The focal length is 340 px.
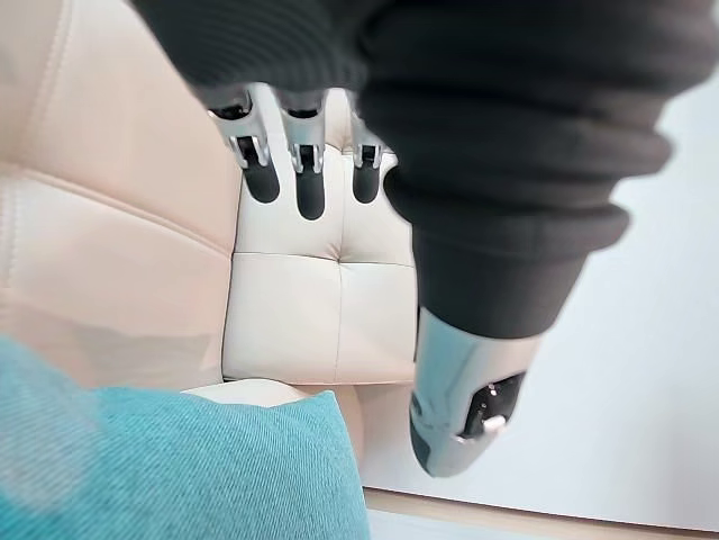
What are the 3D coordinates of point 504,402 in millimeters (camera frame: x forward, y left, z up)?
(72, -29, -26)

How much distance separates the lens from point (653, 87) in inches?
1.83

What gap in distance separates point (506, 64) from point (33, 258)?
30.7cm

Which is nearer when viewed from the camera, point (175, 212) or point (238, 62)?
point (238, 62)

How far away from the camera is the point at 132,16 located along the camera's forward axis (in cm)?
29.2

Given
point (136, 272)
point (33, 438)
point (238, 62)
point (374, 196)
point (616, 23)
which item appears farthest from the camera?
point (136, 272)

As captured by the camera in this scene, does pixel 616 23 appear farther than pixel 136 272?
No

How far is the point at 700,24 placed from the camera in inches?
1.71

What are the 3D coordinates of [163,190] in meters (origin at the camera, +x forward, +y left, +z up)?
(0.343, 0.206, 0.089)

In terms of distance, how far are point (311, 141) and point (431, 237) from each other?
0.351 feet

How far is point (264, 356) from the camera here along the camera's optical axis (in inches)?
20.74

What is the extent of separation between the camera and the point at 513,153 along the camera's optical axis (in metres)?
0.050

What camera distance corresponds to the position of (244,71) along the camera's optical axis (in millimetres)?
68

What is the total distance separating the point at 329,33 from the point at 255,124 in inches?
3.91

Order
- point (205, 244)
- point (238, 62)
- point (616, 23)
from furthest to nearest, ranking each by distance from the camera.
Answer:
point (205, 244) → point (238, 62) → point (616, 23)

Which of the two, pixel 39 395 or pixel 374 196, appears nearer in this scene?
pixel 39 395

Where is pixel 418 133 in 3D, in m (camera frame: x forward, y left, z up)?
(0.056, -0.008, 0.024)

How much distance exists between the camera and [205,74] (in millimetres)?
71

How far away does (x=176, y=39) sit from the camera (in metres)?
0.063

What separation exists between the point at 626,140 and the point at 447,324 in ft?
0.134

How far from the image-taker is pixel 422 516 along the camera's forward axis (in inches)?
30.24

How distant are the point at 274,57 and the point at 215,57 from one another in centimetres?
1.3

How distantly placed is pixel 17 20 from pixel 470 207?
32.0 cm
